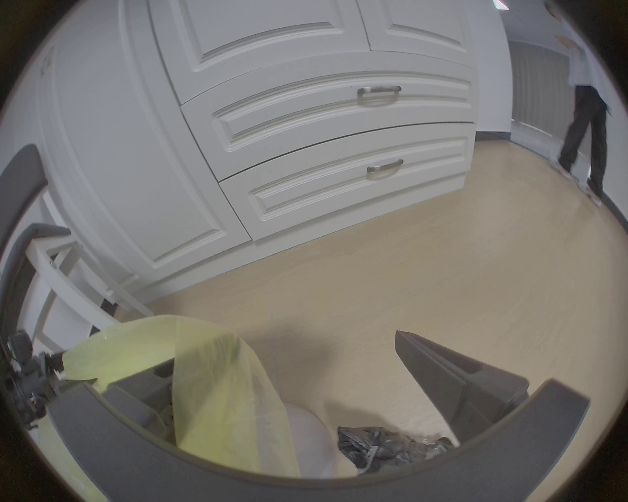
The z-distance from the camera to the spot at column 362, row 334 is 29.4 centimetres.
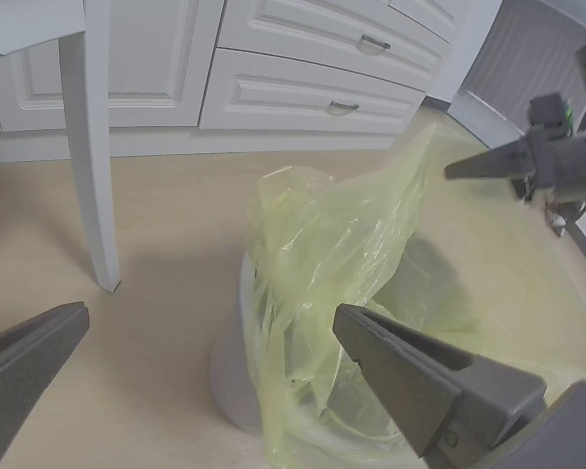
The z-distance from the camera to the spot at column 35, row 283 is 27.6 centimetres.
